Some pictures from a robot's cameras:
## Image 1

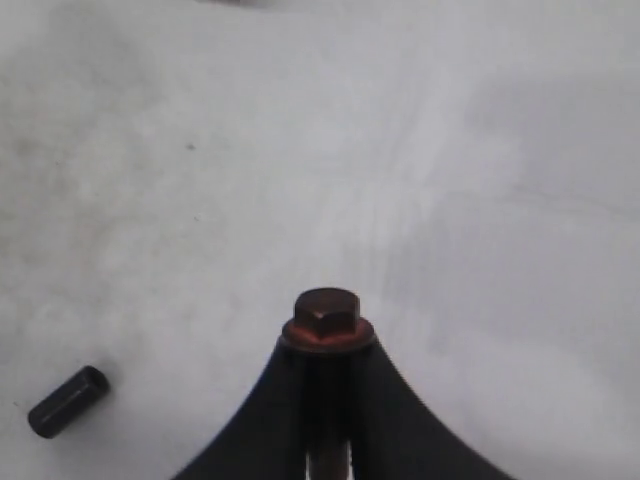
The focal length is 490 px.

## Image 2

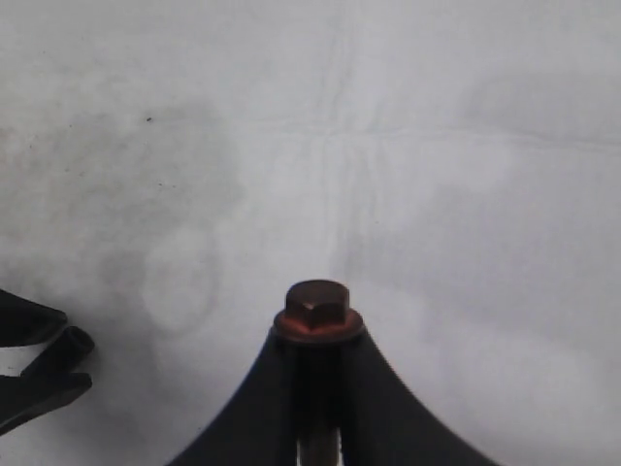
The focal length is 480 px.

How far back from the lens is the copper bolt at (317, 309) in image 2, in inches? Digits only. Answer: 3.8
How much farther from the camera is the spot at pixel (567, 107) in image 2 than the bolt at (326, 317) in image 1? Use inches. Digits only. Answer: 6.8
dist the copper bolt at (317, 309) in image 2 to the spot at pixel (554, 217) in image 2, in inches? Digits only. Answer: 8.1
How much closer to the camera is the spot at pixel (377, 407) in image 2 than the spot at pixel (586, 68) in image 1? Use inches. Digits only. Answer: 7.7
